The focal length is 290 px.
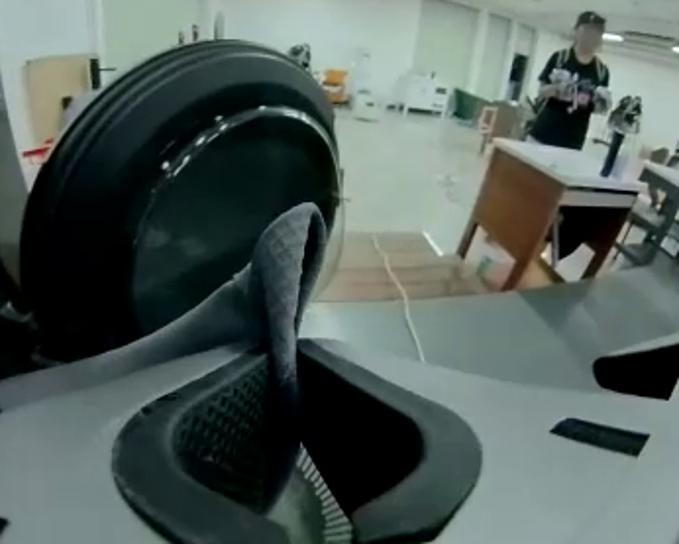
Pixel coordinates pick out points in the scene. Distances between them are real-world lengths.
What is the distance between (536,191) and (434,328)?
58.7cm

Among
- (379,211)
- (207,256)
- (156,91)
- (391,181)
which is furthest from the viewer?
(391,181)

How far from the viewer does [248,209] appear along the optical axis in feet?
0.957

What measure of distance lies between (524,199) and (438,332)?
576mm

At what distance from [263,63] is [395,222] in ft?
6.028

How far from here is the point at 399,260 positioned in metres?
1.385

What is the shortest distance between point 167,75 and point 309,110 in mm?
184

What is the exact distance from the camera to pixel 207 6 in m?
3.129

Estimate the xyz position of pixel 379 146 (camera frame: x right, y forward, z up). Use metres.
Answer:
(0.550, 3.532, 1.550)

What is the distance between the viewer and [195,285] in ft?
0.884

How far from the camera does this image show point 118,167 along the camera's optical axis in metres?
0.165

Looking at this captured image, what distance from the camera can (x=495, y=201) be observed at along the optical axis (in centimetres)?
115.8

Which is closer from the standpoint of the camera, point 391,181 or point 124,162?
point 124,162

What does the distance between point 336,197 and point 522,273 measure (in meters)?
0.950

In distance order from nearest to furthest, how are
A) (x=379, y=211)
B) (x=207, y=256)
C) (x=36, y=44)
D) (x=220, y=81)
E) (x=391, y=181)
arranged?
(x=220, y=81)
(x=207, y=256)
(x=36, y=44)
(x=379, y=211)
(x=391, y=181)

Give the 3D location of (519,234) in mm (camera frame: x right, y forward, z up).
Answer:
(676, 1069, 111)

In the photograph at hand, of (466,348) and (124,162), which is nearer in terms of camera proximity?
(124,162)

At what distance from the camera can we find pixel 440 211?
7.442 feet

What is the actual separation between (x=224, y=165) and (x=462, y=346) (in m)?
0.855

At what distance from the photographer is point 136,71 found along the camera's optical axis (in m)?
0.154

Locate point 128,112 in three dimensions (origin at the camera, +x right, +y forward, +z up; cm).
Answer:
(-14.8, 15.3, 10.7)

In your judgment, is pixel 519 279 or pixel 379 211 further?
pixel 379 211

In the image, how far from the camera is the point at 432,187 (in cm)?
268.1
